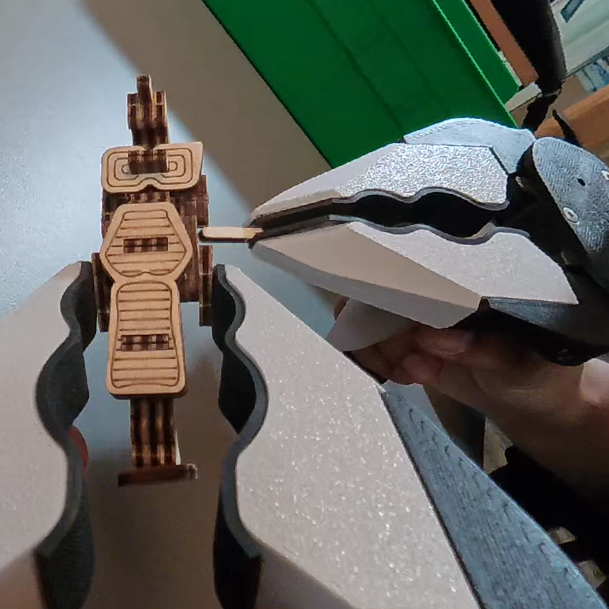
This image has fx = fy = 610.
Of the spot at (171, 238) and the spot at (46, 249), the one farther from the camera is the spot at (46, 249).
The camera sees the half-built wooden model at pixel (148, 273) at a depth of 11.9cm.
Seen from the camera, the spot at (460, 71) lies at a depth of 37.9cm.
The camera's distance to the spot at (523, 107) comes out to 250.4cm.
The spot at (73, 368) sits 9.6cm from the camera.
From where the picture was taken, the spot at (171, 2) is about 34.5cm away.
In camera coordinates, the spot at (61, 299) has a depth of 10.7cm.
